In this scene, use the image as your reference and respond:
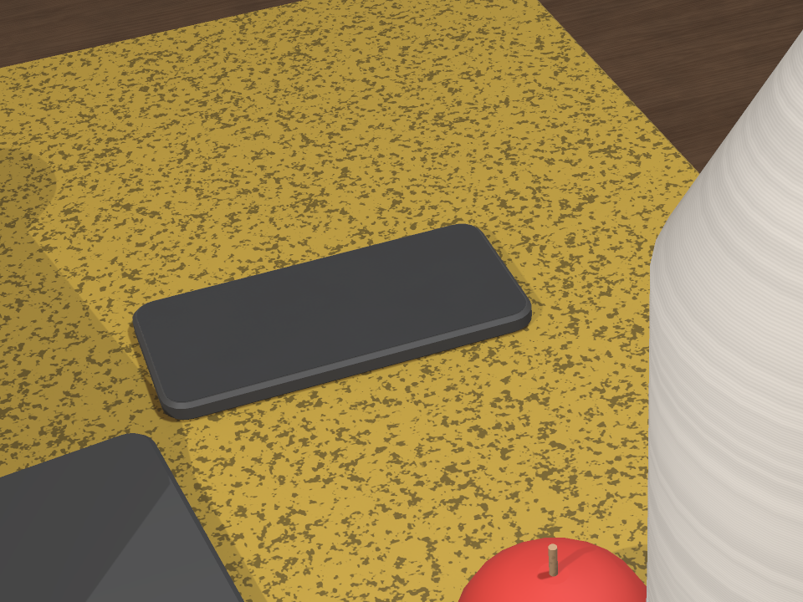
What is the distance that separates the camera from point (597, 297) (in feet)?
2.247

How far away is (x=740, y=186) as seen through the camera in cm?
27.8

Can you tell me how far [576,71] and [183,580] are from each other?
1.202ft

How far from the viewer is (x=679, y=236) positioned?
0.295 m

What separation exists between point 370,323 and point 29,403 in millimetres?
132

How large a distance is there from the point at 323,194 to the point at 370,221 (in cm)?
3.1

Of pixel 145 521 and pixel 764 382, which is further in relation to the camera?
pixel 145 521

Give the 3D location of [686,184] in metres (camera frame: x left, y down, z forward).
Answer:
(-0.121, -0.050, 0.744)

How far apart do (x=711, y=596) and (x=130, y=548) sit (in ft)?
1.001

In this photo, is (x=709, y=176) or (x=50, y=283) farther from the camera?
(x=50, y=283)

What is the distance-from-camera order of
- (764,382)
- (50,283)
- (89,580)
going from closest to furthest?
(764,382) < (89,580) < (50,283)

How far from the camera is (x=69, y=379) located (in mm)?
669

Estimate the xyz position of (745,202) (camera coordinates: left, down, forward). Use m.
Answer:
(-0.054, -0.015, 0.276)

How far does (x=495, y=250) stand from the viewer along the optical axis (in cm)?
71.6

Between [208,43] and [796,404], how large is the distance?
64.8cm

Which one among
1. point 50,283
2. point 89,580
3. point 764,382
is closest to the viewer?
point 764,382

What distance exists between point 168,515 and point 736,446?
335 millimetres

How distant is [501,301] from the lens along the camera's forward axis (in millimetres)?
674

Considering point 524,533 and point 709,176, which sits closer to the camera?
point 709,176

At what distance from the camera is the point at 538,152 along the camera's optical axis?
77.4 centimetres

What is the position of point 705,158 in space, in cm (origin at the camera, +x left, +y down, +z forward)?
(-34.0, -16.0, 196.3)

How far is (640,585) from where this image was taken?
498 mm

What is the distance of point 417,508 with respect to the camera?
1.957 ft
